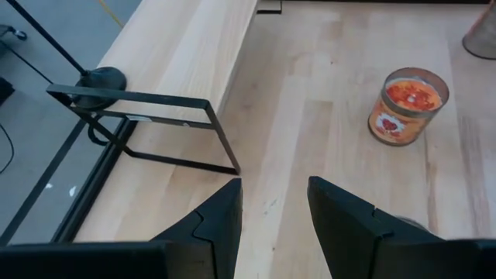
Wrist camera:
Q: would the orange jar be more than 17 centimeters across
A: no
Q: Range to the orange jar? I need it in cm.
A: about 32.9 centimeters
